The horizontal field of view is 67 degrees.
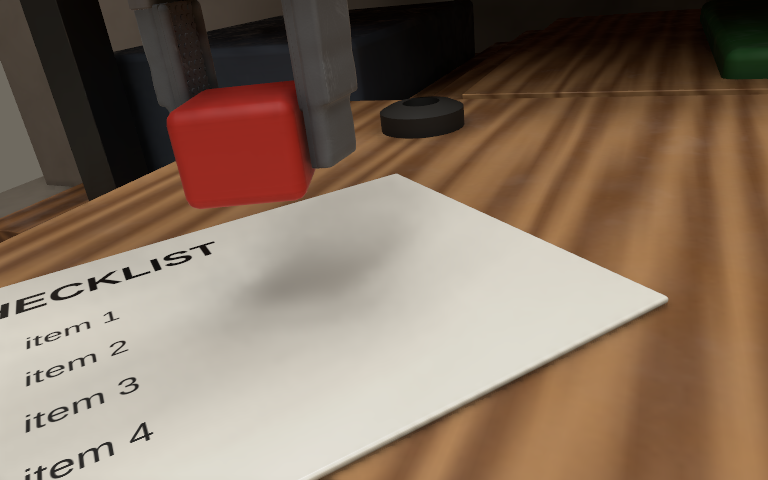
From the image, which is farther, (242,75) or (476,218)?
(242,75)

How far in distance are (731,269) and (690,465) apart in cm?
14.7

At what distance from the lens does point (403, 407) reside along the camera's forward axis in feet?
0.757

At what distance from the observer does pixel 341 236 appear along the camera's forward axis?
0.385 metres

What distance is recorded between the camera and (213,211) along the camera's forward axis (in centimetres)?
46.5

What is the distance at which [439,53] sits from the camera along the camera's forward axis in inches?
46.35

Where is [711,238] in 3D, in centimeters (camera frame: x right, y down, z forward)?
(19.0, -0.1, 33.7)

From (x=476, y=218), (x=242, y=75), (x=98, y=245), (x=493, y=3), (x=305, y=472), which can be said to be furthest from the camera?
(x=493, y=3)

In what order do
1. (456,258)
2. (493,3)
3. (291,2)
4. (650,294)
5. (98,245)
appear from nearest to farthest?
(291,2) < (650,294) < (456,258) < (98,245) < (493,3)

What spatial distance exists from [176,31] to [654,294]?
0.855ft

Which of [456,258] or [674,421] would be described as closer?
[674,421]

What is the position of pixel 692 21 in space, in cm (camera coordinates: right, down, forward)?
(62.0, -43.9, 117.1)

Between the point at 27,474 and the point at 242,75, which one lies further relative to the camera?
the point at 242,75

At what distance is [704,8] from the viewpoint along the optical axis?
1.116m

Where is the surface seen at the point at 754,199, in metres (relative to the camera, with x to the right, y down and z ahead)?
(0.241, -0.026, 0.379)

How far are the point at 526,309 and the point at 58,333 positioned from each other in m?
0.246

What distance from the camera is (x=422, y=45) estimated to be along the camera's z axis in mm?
1088

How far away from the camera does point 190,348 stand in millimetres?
285

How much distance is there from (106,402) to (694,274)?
292 mm

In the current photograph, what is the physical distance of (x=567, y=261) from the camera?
323mm

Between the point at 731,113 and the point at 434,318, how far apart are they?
1.440ft

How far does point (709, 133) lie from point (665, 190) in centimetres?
14.7

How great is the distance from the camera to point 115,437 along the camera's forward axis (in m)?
0.233
